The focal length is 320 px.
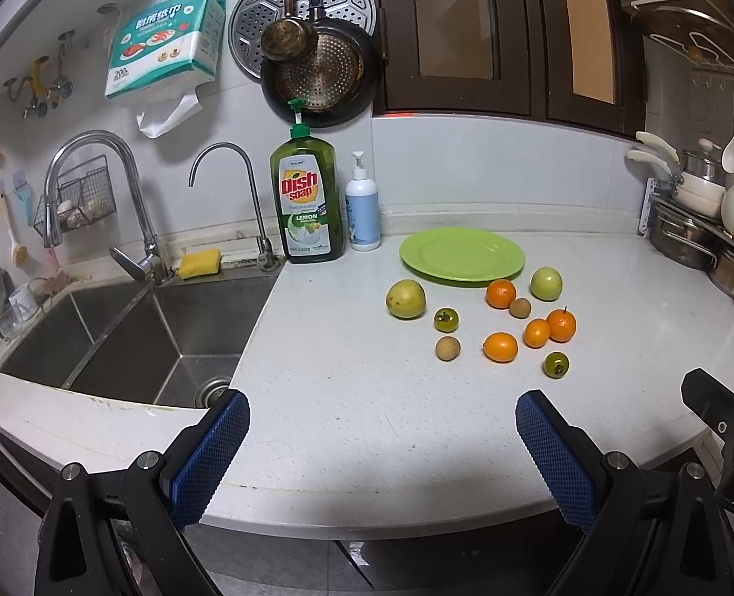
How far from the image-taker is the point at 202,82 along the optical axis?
45.4 cm

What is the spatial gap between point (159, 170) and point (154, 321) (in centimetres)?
34.5

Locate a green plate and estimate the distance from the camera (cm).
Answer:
[461, 255], 55.8 cm

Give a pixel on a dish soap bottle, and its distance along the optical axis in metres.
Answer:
(311,196), 0.517 metres

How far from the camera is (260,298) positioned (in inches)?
24.40

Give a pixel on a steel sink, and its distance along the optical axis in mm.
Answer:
(124, 343), 510 mm

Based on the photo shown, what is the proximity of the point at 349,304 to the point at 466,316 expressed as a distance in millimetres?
162

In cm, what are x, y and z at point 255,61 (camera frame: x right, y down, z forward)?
(-22.4, -46.0, 48.0)

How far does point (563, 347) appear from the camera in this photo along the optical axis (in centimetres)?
33.6

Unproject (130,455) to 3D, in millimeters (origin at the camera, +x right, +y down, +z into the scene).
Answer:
(-248, 161, 239)

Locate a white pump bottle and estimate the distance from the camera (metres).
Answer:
(363, 212), 0.568 metres

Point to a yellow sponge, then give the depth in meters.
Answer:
[199, 264], 0.614 meters

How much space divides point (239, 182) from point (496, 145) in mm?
546

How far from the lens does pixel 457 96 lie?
1.917 ft

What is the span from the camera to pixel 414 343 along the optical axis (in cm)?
37.4

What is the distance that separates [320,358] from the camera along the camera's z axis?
363mm

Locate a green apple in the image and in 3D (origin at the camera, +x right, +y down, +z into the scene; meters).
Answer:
[546, 284], at (0.253, -0.020, 0.407)

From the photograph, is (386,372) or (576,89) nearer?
(386,372)

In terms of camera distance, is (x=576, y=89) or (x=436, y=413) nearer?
(x=436, y=413)

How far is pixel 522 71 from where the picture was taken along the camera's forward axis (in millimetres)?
536

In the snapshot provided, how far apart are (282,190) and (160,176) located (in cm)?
36.5

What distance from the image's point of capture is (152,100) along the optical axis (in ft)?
1.440

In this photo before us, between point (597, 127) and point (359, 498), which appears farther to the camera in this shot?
point (597, 127)
